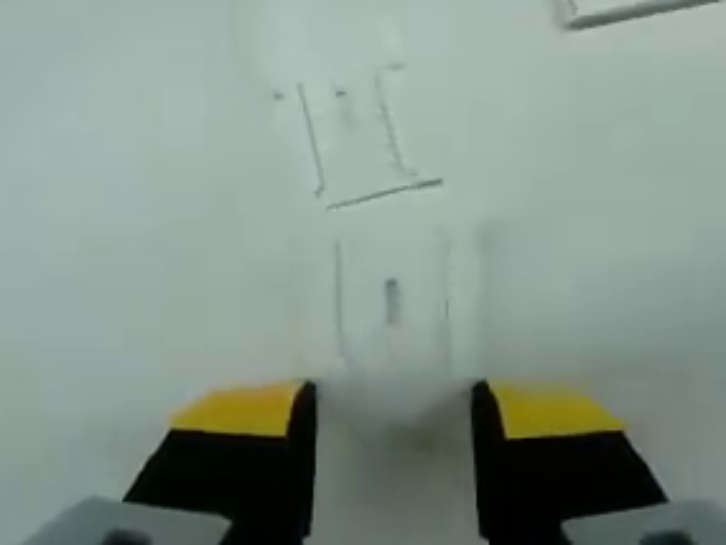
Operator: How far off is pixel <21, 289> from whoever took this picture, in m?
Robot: 0.165 meters
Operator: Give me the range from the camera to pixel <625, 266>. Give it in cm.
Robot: 15.0 centimeters
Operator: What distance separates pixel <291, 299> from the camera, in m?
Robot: 0.157 meters
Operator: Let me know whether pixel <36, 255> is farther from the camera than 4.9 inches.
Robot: yes
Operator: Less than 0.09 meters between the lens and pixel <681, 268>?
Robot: no
